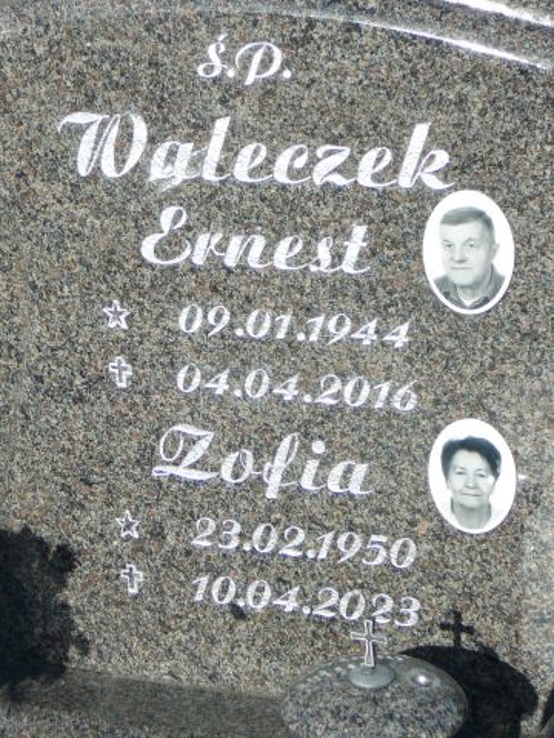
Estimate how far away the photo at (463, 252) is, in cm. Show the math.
Opposite edges: (468, 190), (468, 315)
Actual size ≈ 14.5 cm
Size in pixels = 315 - 190 = 125 px
Focal length ≈ 1730 px
Distance from the camera = focal length * actual size / size in pixels = 1730 * 14.5 / 125 = 200.7 cm
